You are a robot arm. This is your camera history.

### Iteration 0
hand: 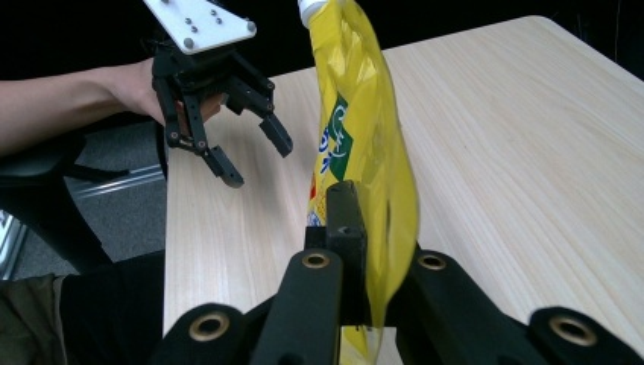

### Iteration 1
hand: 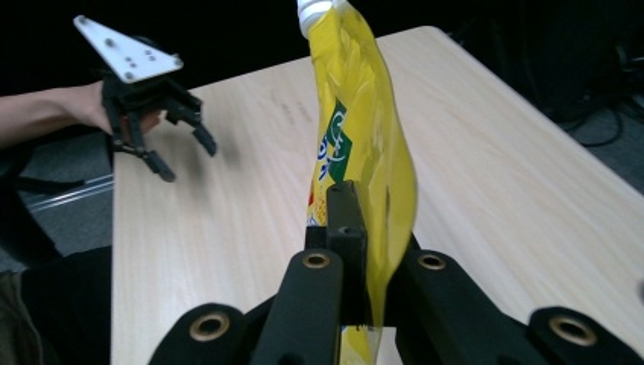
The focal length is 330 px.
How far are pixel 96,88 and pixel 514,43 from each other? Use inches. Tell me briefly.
Somewhere around 55.3 in.
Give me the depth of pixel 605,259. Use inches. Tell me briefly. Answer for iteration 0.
Roughly 11.1 in.
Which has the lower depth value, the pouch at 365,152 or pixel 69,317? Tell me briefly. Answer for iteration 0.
The pouch at 365,152, it seems.
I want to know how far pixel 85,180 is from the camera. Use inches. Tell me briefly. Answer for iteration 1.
Roughly 49.7 in from the viewpoint.
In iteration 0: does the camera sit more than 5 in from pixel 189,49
Yes.
